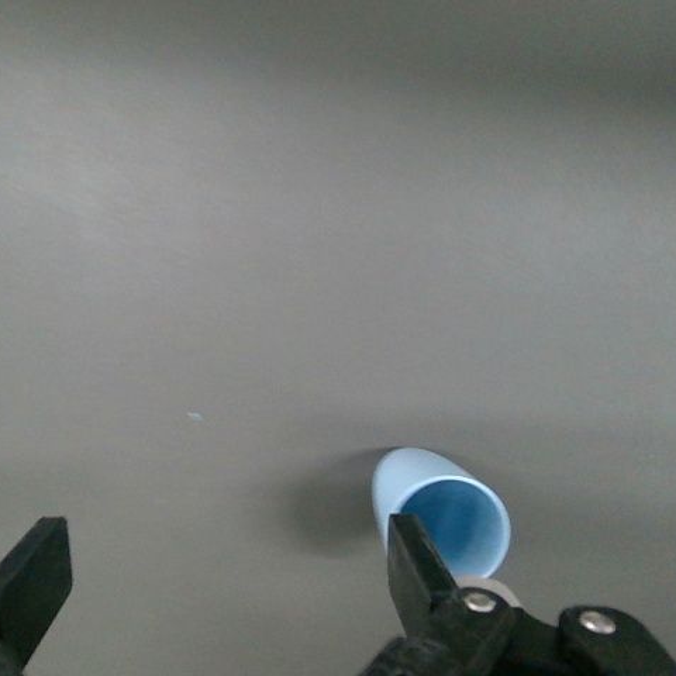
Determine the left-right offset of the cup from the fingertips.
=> right 10.3 cm
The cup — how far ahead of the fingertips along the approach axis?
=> 18.3 cm
